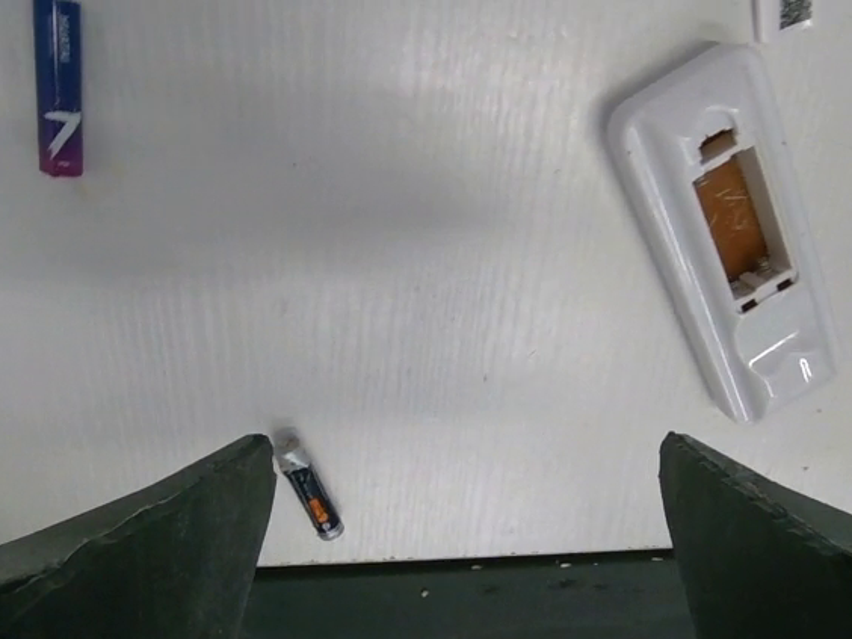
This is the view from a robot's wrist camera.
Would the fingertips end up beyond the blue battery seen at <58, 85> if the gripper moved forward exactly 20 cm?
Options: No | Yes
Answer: Yes
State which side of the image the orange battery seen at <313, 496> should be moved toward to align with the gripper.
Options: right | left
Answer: right
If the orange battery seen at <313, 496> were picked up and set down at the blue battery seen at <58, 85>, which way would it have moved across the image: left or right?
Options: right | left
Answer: left
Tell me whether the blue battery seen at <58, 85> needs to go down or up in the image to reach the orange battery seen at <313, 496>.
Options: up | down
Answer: down
